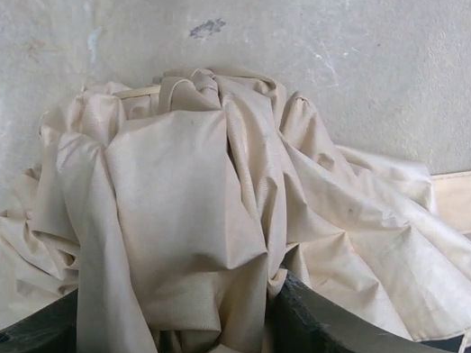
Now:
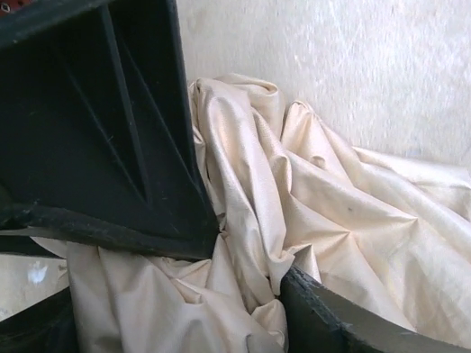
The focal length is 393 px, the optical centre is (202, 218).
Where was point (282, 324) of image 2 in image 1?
moved
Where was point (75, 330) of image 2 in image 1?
on the gripper
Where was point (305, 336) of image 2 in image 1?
on the gripper
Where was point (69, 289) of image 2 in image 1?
on the gripper
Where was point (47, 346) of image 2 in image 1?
on the gripper
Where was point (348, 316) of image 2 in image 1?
on the gripper
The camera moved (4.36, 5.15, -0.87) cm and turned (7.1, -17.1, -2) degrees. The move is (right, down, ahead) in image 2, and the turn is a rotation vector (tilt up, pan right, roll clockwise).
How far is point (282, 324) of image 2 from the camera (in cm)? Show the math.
Match in image 1: it moved, so can't triangulate
Depth by eye ≈ 11.0 cm
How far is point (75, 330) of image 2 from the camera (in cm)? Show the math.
Match in image 1: it moves with the camera, so can't triangulate
Depth by eye ≈ 9.2 cm
